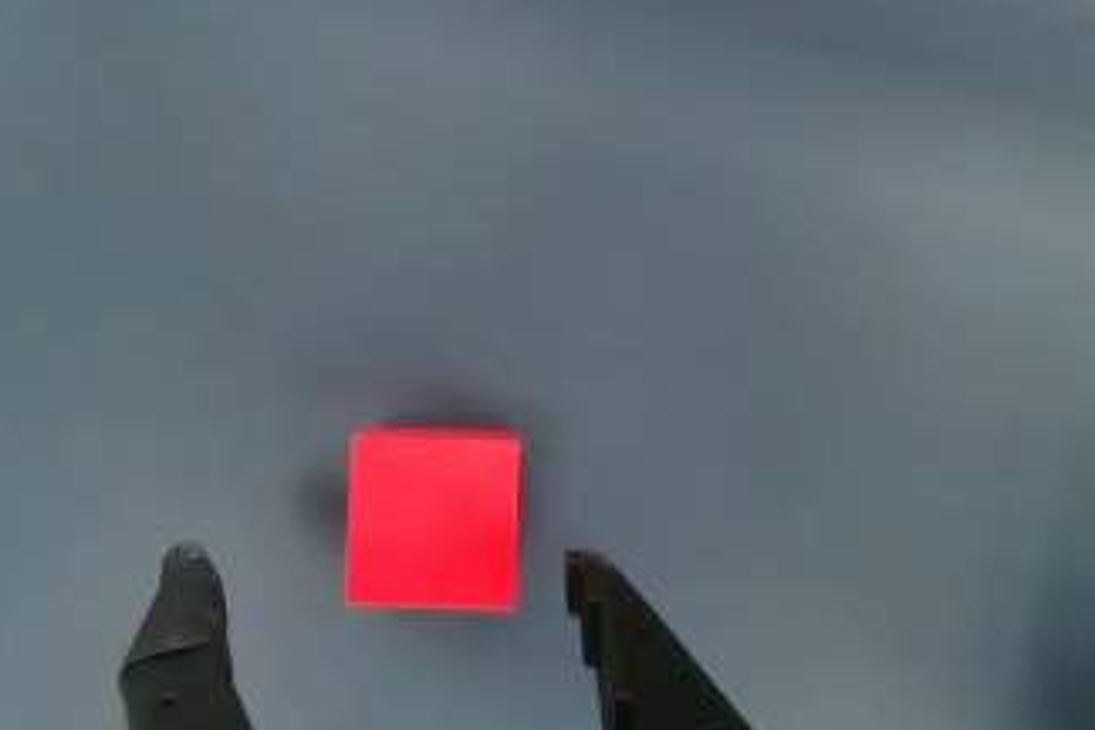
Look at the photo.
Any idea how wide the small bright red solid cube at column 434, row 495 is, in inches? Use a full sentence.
Width-wise, the small bright red solid cube at column 434, row 495 comes in at 1.2 inches.
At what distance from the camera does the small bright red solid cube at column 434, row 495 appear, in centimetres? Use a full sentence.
Relative to the camera, the small bright red solid cube at column 434, row 495 sits at a depth of 14.6 centimetres.
